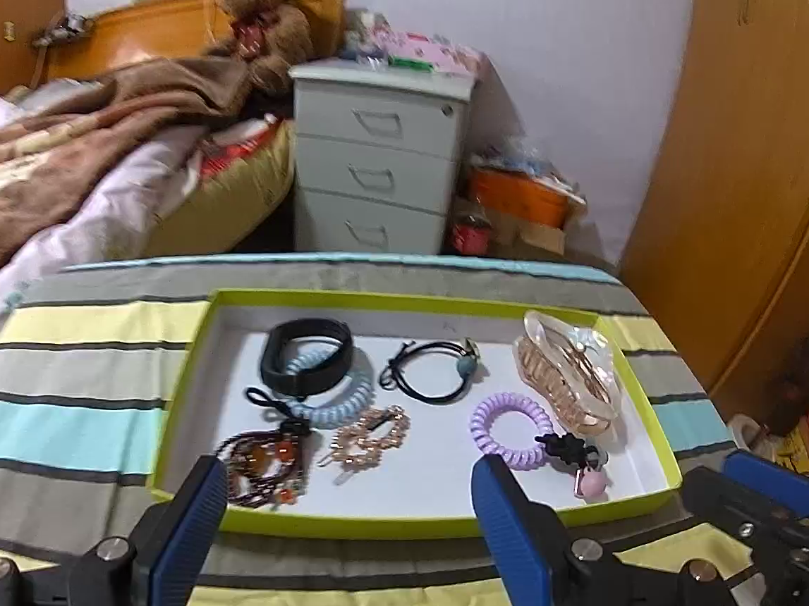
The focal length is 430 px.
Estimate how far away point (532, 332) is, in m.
0.257
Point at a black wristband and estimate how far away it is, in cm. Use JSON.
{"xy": [317, 380], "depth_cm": 23.5}
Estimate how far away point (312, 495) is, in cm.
20.8
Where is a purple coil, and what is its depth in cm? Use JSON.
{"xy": [520, 459], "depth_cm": 22.2}
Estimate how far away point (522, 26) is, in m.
0.950
